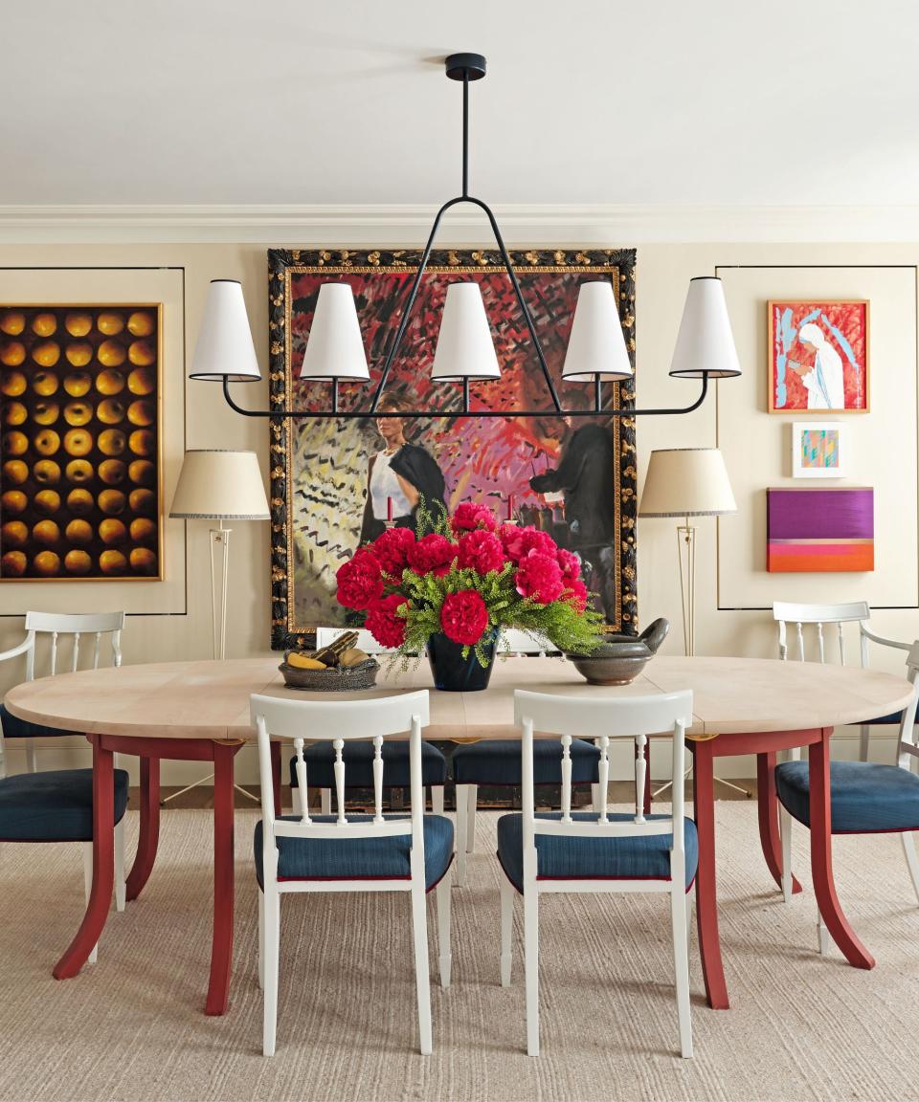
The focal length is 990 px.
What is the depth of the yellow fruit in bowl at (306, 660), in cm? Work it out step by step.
Endpoints: (286, 657), (326, 668)
True size ~ 12.9 cm
Size in the image = sqrt((326 - 286)**2 + (668 - 657)**2) = 41 px
Distance = focal length * true size / size in the image = 990 * 12.9 / 41 = 311.5 cm
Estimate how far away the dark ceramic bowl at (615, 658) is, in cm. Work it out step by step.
Endpoints: (580, 675), (648, 646)
True size ~ 22.6 cm
Size in the image = sqrt((648 - 580)**2 + (675 - 646)**2) = 74 px
Distance = focal length * true size / size in the image = 990 * 22.6 / 74 = 302.4 cm
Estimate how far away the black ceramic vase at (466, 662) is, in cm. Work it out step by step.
Endpoints: (427, 652), (496, 652)
True size ~ 21.1 cm
Size in the image = 496 - 427 = 69 px
Distance = focal length * true size / size in the image = 990 * 21.1 / 69 = 302.7 cm
